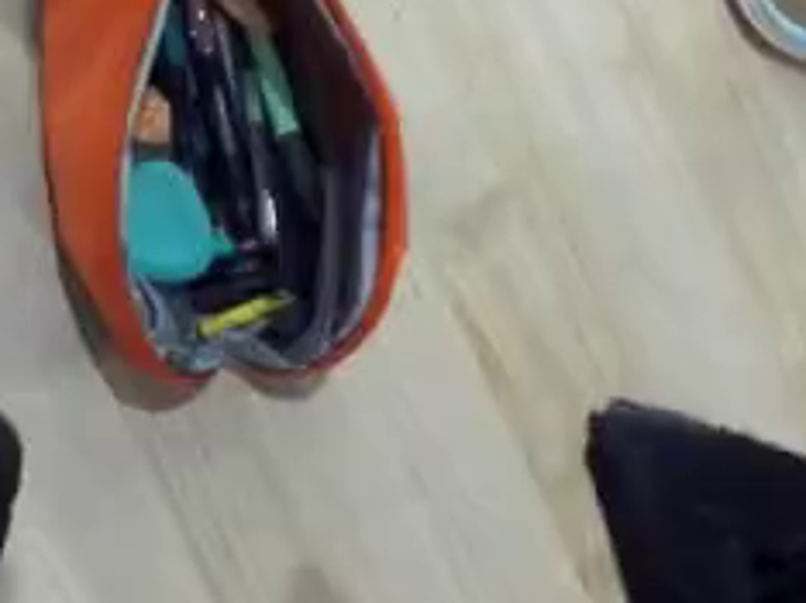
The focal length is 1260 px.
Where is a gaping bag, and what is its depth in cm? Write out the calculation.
Position in the image: (215, 94)
Edge pixels: (40, 87), (365, 48)
Span in pixels = sqrt((365 - 40)^2 + (87 - 48)^2) = 327 px
Actual span ≈ 10.7 cm
Distance from the camera = focal length * actual span / span in pixels = 1260 * 10.7 / 327 = 41.2 cm
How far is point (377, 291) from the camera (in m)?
0.40
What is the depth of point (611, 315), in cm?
51.9
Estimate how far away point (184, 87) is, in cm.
44.3
